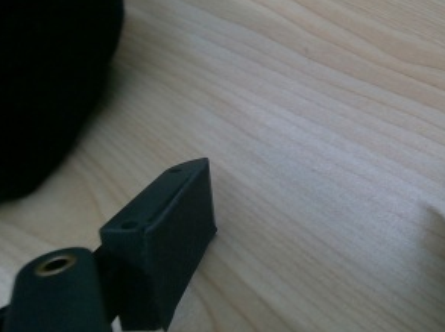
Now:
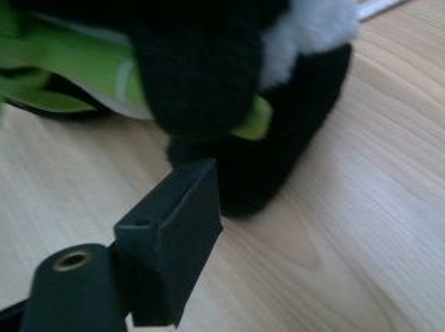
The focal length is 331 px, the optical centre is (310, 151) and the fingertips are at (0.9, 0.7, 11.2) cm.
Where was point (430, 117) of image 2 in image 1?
[282, 42]
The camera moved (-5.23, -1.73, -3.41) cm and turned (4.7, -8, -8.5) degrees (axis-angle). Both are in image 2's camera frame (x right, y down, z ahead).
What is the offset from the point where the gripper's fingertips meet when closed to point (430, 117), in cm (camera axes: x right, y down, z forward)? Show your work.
Same point in image 1: (282, 42)
Lens distortion: small
Without the rotation = (282, 42) rotated by (-4.7, 8, 8.5) degrees = (342, 72)
Parallax in x = 342 - 430 = -88 px
Pixels from centre = 342 - 310 = 32 px
Depth = (focal length * move right - pixels from centre * move ahead) / parallax = (331 * (-5.23) - 32 * (-3.41)) / (-88) = (-1731.13 - (-109.12)) / (-88) = -1622.01 / (-88) = 18.4 cm
Right of the camera = (x - centre x) * depth / focal length = (430 - 310) * 18.4 / 331 = 6.7 cm
Down from the camera = (y - centre y) * depth / focal length = (117 - 151) * 18.4 / 331 = -1.9 cm
From the fingertips = (right, down, depth) - fingertips = (6.7, -1.9, 18.4) - (0.9, 0.7, 11.2) = (5.8, -2.6, 7.2) cm
Between the fingers? no
